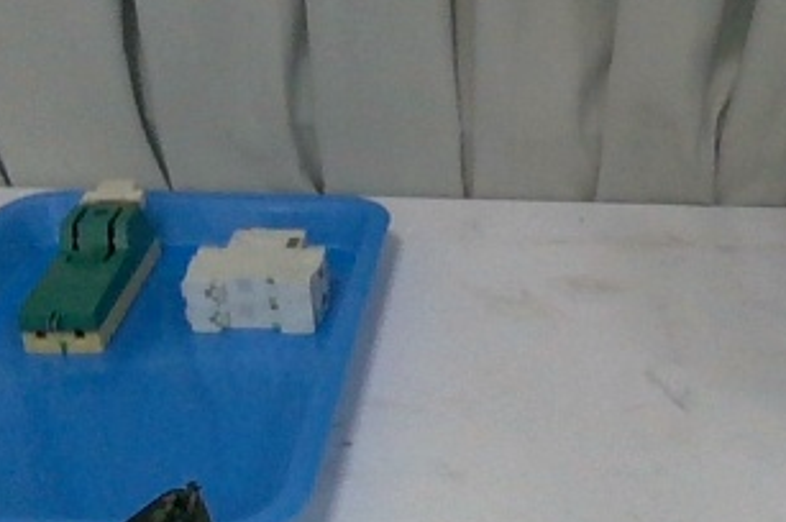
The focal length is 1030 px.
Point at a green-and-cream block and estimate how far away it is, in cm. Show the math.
Pixel: (90, 272)
Endpoints: (56, 257), (136, 298)
Size in pixels = √((136 - 56)² + (298 - 257)²) = 90 px
Real size ≈ 5.4 cm
Distance = focal length × real size / size in pixels = 1030 × 5.4 / 90 = 61.8 cm
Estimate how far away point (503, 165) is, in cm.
73.9
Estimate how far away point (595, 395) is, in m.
0.56
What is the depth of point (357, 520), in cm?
47.4
